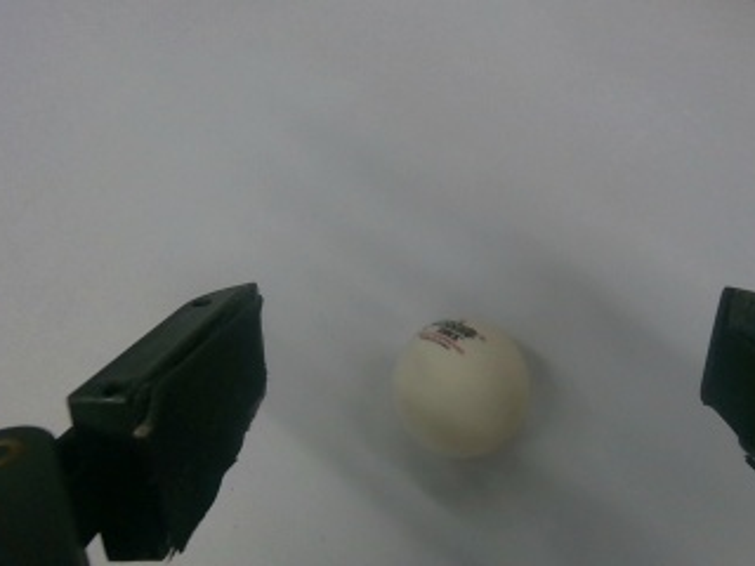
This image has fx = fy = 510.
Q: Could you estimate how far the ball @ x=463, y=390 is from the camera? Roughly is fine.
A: Depth: 14 centimetres.
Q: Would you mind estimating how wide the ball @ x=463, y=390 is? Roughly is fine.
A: It measures about 4 centimetres.
